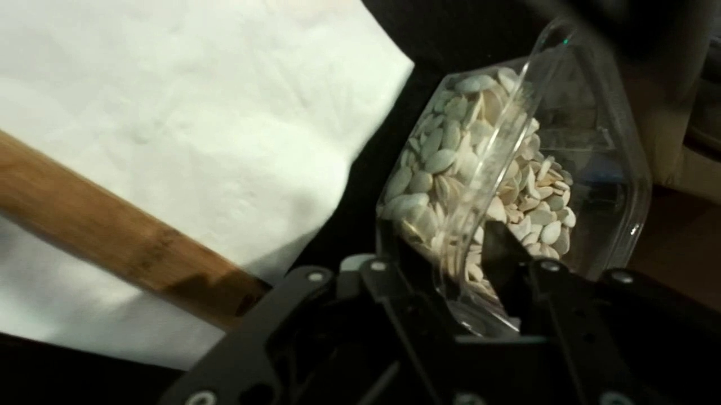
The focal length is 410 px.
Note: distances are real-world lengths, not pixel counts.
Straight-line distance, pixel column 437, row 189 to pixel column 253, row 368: 135 millimetres.
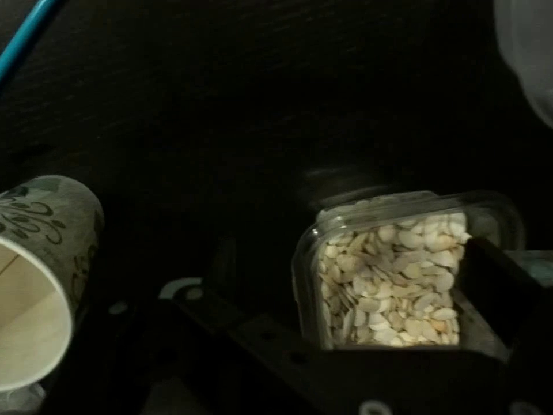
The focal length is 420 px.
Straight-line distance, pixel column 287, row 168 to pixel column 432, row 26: 132 millimetres.
